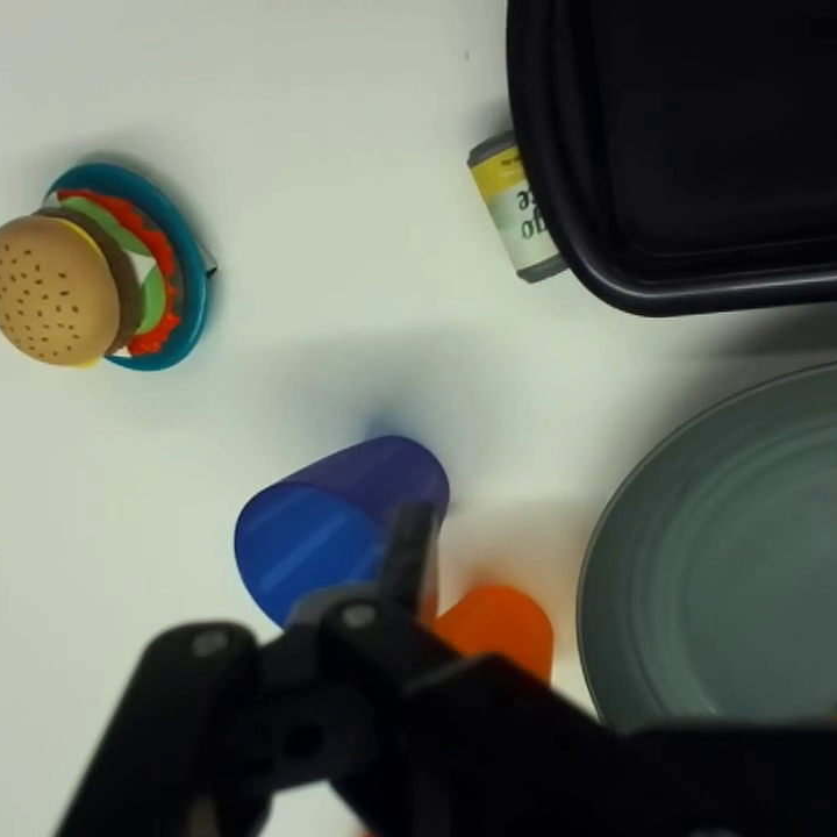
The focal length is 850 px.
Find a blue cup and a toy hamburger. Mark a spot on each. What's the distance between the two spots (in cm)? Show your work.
Blue cup: pixel (312, 524), depth ≈ 33.3 cm
Toy hamburger: pixel (90, 274), depth ≈ 35.0 cm
Offset across the image ≈ 13.8 cm
Depth offset = 35.0 - 33.3 = 1.7 cm
Total distance = √(offset across the image² + depth offset²) = √(13.8² + 1.7²) = 13.9 cm
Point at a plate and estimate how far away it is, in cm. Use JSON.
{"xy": [741, 623], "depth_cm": 37.1}
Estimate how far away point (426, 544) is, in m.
0.139
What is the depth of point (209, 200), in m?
0.385
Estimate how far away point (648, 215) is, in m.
0.321
